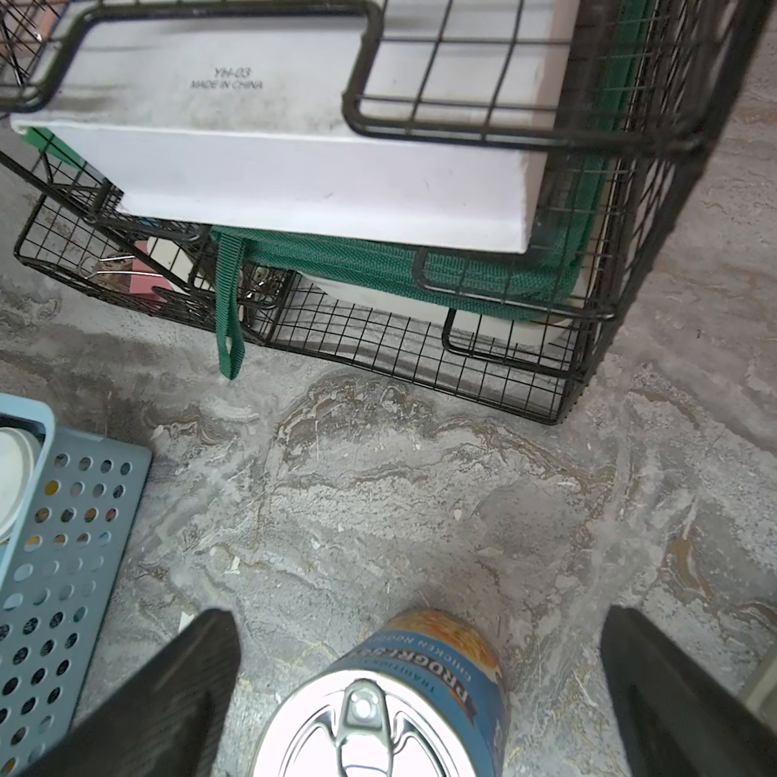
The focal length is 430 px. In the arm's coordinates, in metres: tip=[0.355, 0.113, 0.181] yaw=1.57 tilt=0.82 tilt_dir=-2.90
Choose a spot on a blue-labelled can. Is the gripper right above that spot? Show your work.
Blue-labelled can: pixel (403, 710)
Going straight down, the gripper lands at: (498, 574)
Gap right in the image ≈ -0.024 m
Gap up in the image ≈ -0.033 m
Image right, in the arm's axes = (cos(yaw), sin(yaw)) = (cos(1.57), sin(1.57)) = (0.001, 1.000)
Image up, in the arm's axes = (-sin(yaw), cos(yaw)) = (-1.000, 0.001)
Move = gap right × image right + gap up × image up = -0.024 × (0.001, 1.000) + (-0.033) × (-1.000, 0.001) = (0.033, -0.024) m
New position = tip + move = (0.355, 0.113) + (0.033, -0.024) = (0.388, 0.089) m
Length of the move = √(0.033² + (-0.024)²) = 0.041 m
Lined up (within 0.02 m)? 0.041 ≥ 0.02, so no
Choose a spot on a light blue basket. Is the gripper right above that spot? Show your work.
Light blue basket: pixel (36, 584)
Going straight down, the gripper lands at: (498, 574)
Gap right in the image ≈ -0.266 m
Gap up in the image ≈ -0.006 m
Image right, in the arm's axes = (cos(yaw), sin(yaw)) = (cos(1.57), sin(1.57)) = (0.001, 1.000)
Image up, in the arm's axes = (-sin(yaw), cos(yaw)) = (-1.000, 0.001)
Move = gap right × image right + gap up × image up = -0.266 × (0.001, 1.000) + (-0.006) × (-1.000, 0.001) = (0.006, -0.266) m
New position = tip + move = (0.355, 0.113) + (0.006, -0.266) = (0.361, -0.153) m
Length of the move = √(0.006² + (-0.266)²) = 0.266 m
Lined up (within 0.02 m)? 0.266 ≥ 0.02, so no
